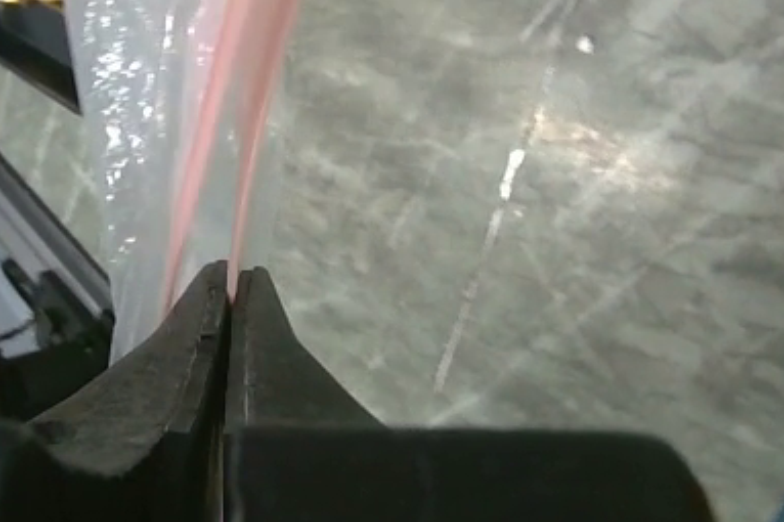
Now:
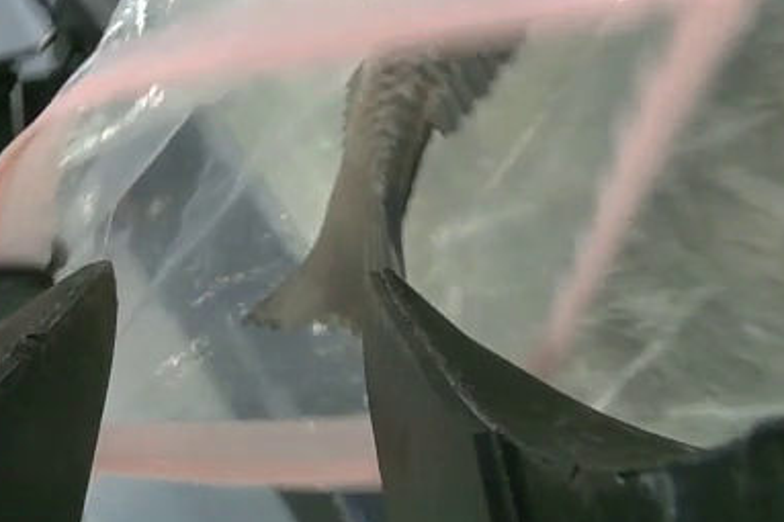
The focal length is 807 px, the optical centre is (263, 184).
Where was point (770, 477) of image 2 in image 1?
on the gripper
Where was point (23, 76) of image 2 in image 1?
[8, 357]
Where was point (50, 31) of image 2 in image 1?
[29, 316]
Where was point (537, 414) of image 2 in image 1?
on the gripper
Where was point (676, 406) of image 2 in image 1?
out of view
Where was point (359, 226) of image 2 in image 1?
hidden
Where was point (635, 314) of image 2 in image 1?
hidden
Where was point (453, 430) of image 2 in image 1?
on the gripper
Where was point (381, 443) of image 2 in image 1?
on the gripper
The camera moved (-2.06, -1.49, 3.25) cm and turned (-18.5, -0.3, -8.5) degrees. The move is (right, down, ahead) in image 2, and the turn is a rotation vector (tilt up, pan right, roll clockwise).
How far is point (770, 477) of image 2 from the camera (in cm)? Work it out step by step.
Same point in image 1: it moves with the camera, so can't triangulate
Depth ~ 3.4 cm
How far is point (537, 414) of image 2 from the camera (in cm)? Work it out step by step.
Same point in image 1: it moves with the camera, so can't triangulate
Depth ~ 8.0 cm
